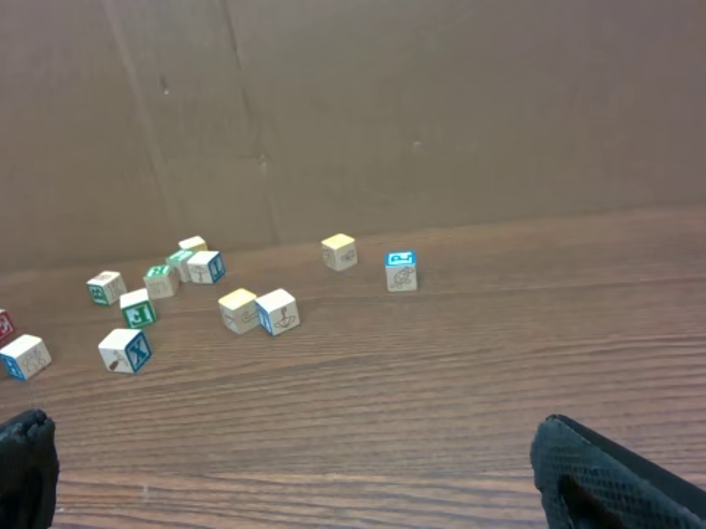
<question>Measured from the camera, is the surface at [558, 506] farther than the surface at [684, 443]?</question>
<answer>No</answer>
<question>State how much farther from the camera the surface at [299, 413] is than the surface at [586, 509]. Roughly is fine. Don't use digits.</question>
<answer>Two hundred seventy-two millimetres</answer>
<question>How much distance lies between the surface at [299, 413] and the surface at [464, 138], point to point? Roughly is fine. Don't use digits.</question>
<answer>Three hundred eighty-one millimetres</answer>
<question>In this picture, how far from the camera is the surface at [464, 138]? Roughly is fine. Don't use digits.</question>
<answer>Five hundred seventy-seven millimetres</answer>
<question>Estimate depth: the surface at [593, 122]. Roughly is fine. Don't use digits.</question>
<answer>Five hundred sixty-one millimetres</answer>
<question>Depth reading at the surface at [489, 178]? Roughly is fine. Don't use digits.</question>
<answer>Five hundred ninety-seven millimetres</answer>
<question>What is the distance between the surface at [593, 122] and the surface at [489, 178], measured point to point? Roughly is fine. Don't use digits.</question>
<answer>One hundred twenty-four millimetres</answer>
